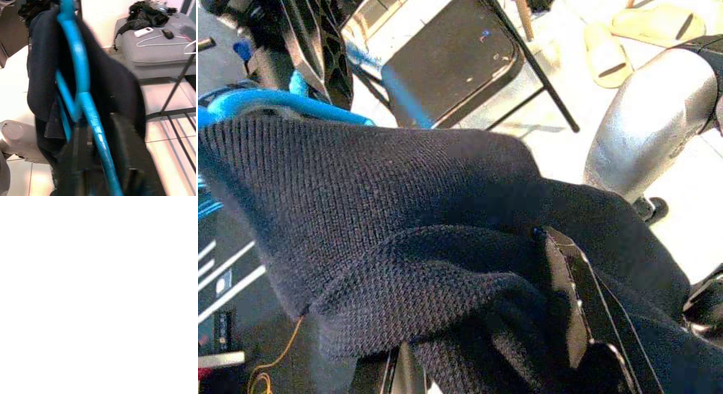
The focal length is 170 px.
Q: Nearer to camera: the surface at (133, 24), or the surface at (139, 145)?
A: the surface at (139, 145)
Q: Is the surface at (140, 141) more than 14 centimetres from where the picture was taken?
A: nope
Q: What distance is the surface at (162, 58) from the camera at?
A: 93.6 centimetres
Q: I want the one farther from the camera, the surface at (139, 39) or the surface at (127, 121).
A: the surface at (139, 39)
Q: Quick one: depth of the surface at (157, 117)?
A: 95.0 centimetres
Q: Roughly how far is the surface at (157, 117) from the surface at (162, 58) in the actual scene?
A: 32.4 centimetres
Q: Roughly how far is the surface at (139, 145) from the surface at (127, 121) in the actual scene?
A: 1.6 centimetres
